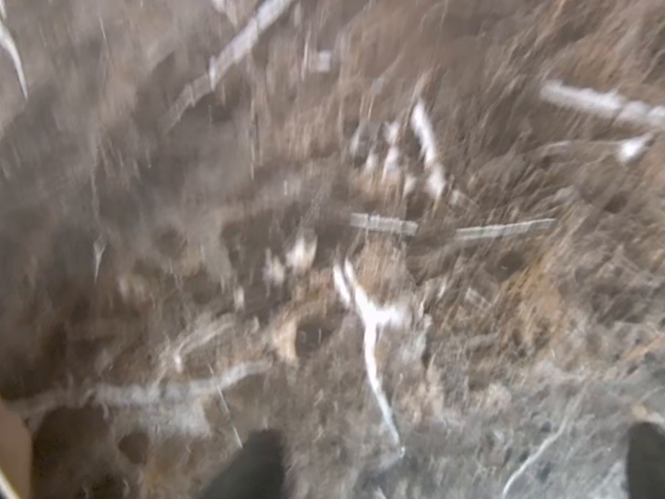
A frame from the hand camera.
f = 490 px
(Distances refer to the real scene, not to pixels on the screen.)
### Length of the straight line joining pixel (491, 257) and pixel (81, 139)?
22.0 cm

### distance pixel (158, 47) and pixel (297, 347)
16.0 cm

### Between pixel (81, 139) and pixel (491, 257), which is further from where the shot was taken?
Pixel (81, 139)

